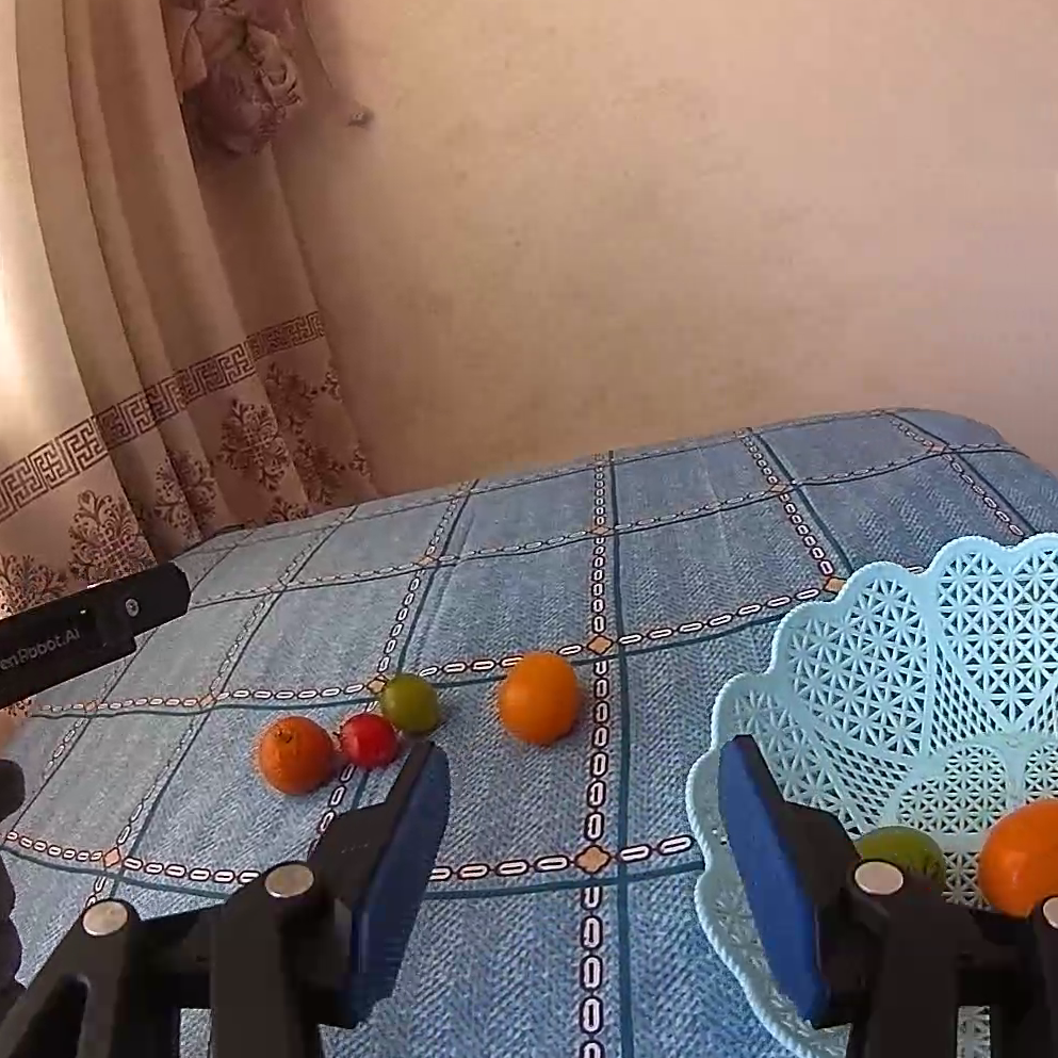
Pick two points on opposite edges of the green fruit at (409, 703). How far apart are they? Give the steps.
Actual size ≈ 3.1 cm
Edges: (382, 689), (439, 718)
Size in pixels = √((439 - 382)² + (718 - 689)²) = 64 px
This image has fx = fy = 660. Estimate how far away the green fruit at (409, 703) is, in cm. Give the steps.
Depth = focal length × actual size / size in pixels = 660 × 3.1 / 64 = 32.0 cm
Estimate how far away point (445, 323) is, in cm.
111.4
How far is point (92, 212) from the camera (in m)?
0.515
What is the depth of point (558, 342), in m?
1.123
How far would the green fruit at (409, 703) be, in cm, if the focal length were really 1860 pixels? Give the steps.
Depth = focal length × actual size / size in pixels = 1860 × 3.1 / 64 = 90.1 cm
